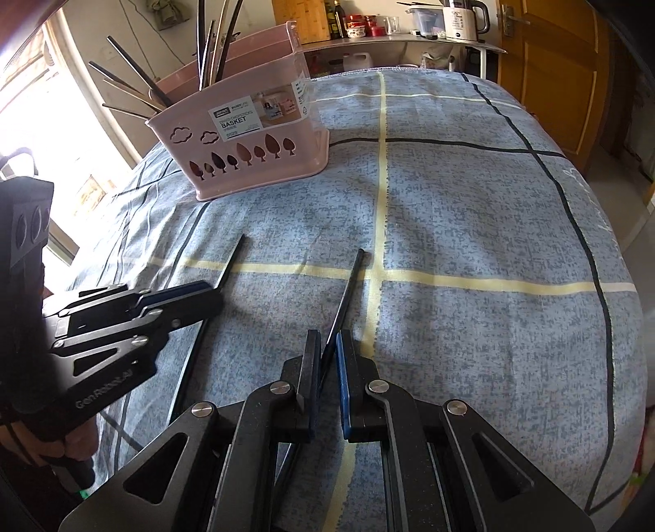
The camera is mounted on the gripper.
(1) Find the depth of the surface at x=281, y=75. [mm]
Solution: around 137 mm
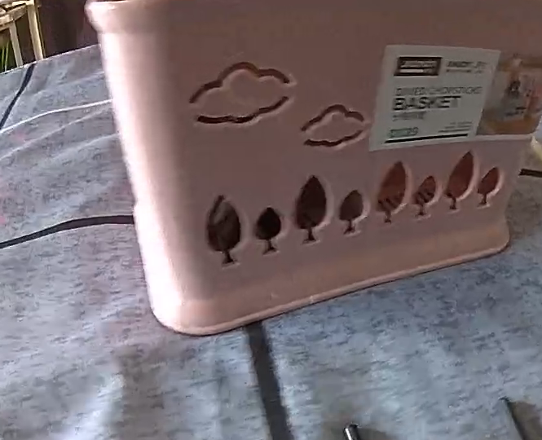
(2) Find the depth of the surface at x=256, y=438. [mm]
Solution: around 131 mm
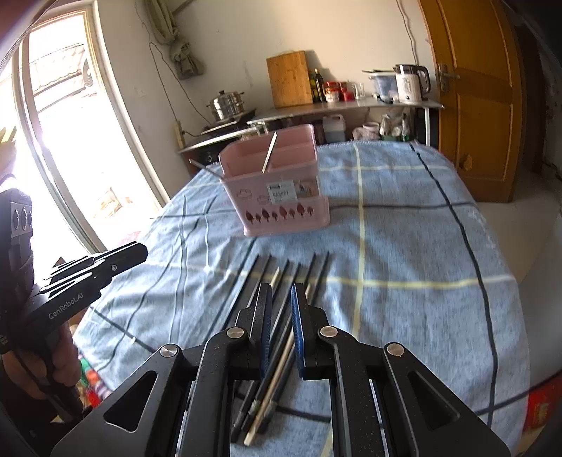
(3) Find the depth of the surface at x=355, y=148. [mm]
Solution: around 530 mm
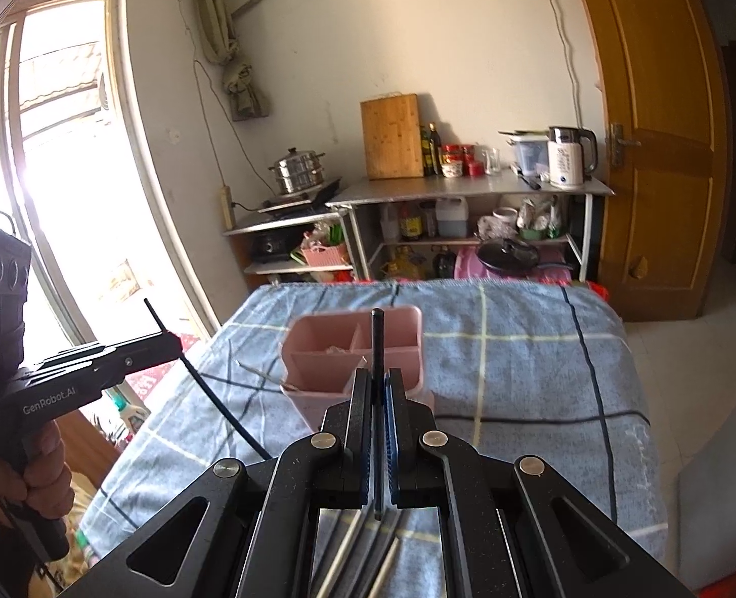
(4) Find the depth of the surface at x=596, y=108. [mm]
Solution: around 1019 mm
